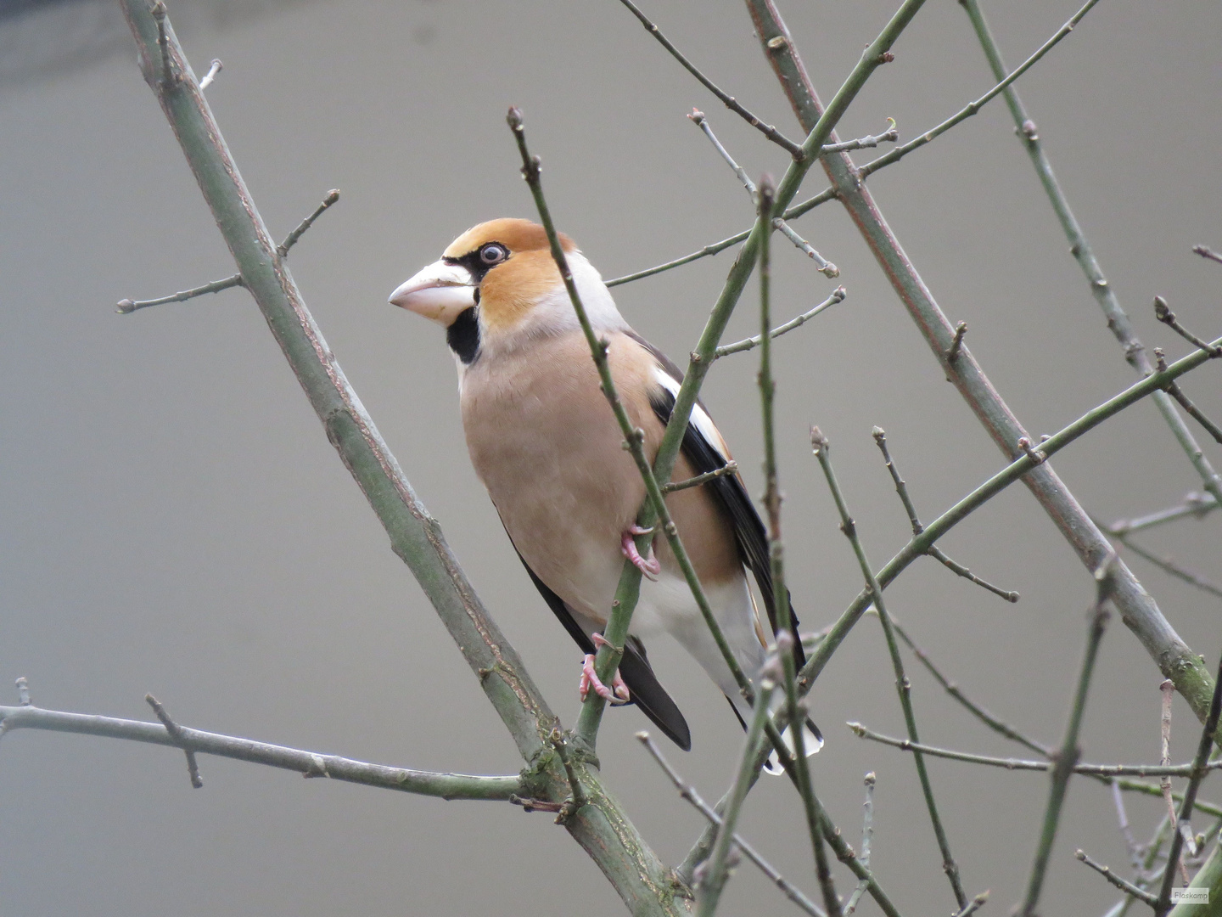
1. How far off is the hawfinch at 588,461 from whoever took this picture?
13.0 in
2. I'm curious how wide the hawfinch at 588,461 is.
2.2 in
